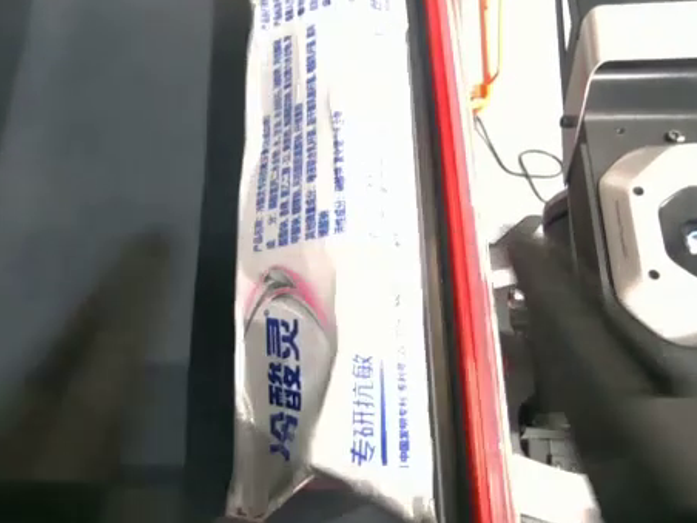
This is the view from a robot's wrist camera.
Q: What depth would a depth sensor at the camera report for the red strip? Write "none" for anything that's not in the picture.
A: 170 mm, roughly.
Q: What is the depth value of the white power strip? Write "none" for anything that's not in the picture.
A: none
Q: Let me know how far beyond the spot at pixel [67, 173] the spot at pixel [673, 290] sits along the viewing direction.
A: 169 mm.
